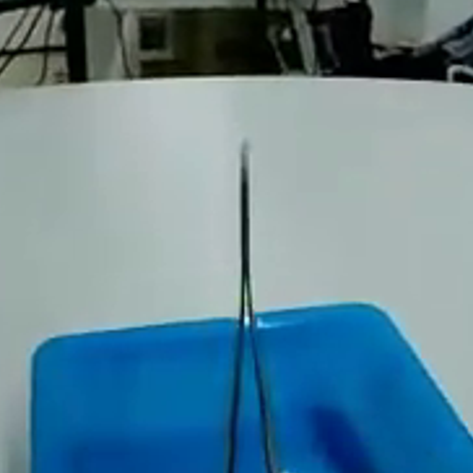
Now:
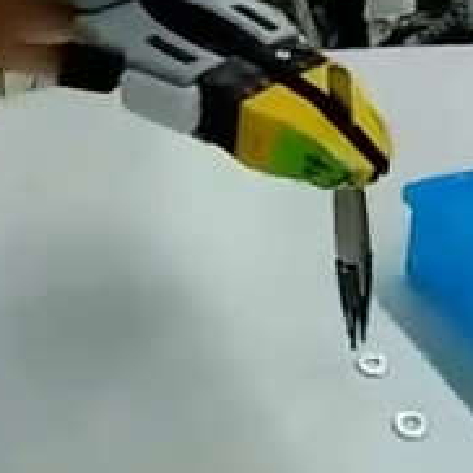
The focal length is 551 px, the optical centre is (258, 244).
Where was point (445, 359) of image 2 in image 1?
out of view
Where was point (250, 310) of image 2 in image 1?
out of view
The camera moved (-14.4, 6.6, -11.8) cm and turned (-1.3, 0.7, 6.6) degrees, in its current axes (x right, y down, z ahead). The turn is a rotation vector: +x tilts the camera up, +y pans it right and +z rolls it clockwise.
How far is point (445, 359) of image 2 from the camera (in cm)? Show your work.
Match in image 1: out of view, so can't triangulate
Estimated depth ≈ 24.4 cm
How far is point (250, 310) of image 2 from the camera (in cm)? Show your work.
Match in image 1: out of view, so can't triangulate
Estimated depth ≈ 28.1 cm
